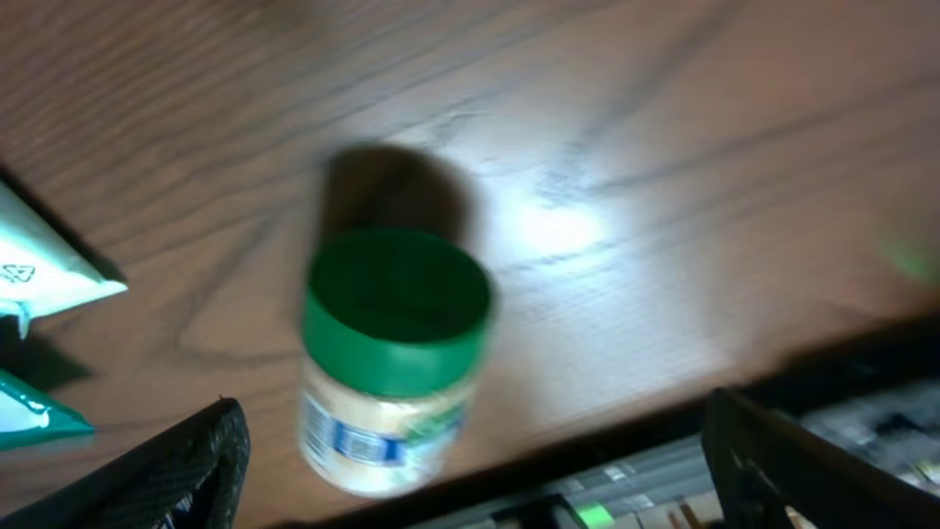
To be horizontally centred in the wrist-camera photo, does the wipes packet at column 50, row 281 need to move right or left?
Answer: right
What horizontal direction, left or right, takes the wipes packet to the green-lidded jar in this picture?
Answer: right
